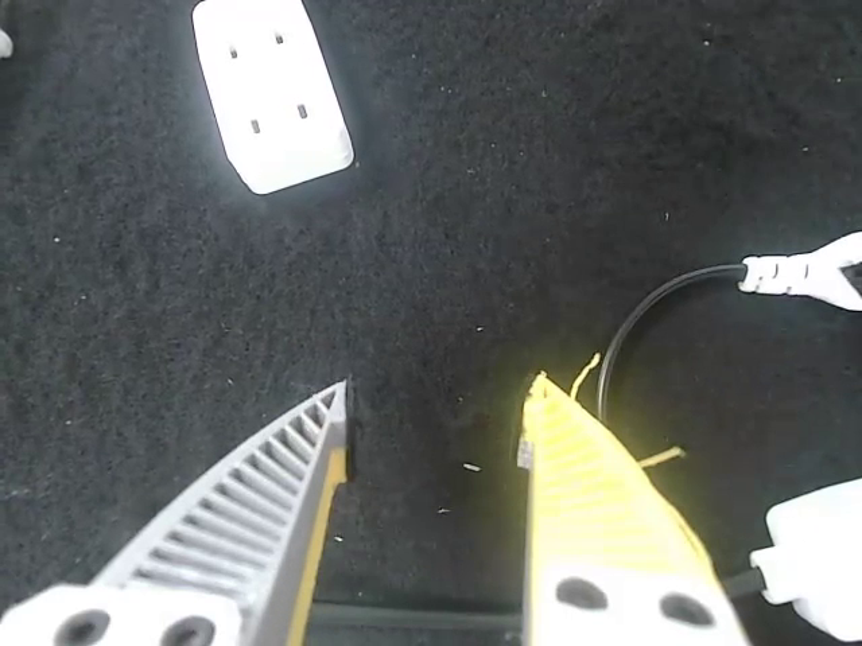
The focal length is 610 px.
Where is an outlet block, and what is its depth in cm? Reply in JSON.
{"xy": [271, 88], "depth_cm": 14.9}
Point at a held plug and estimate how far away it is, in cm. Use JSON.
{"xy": [808, 269], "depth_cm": 15.3}
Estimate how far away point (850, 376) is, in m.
0.158
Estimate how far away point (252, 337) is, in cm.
15.9
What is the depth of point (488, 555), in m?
0.149
